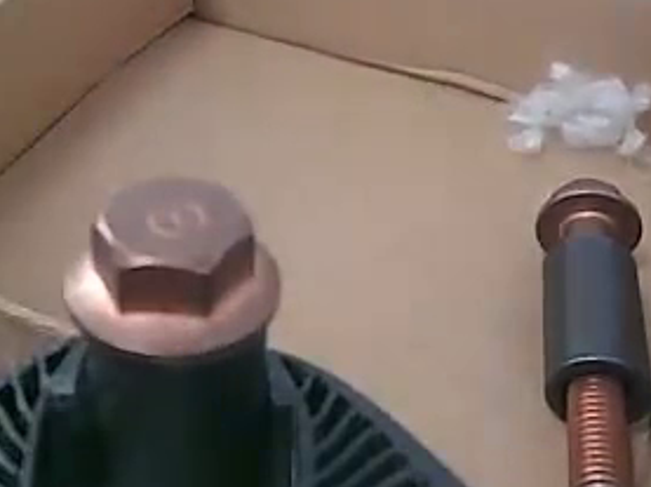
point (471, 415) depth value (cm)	19.6
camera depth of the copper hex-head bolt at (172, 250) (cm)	9.0
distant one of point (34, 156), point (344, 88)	point (344, 88)
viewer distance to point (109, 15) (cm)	25.5
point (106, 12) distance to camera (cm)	25.4
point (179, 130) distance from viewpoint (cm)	25.3
